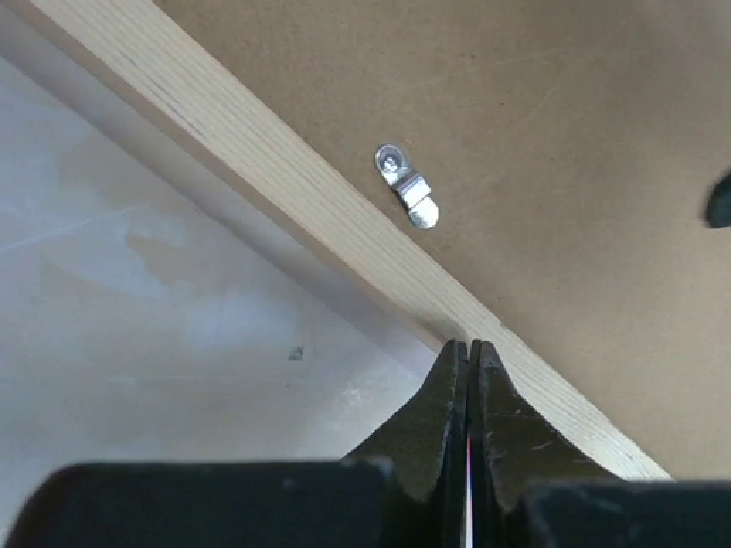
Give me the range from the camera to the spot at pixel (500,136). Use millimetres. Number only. 160
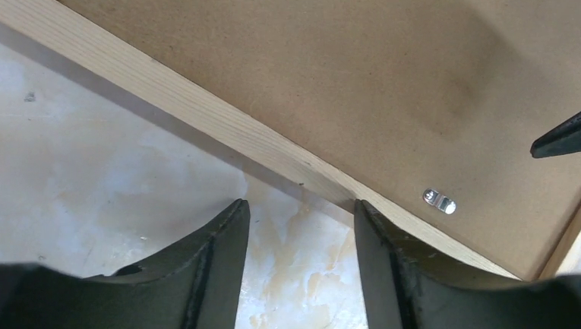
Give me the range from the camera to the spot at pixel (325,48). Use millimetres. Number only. 142
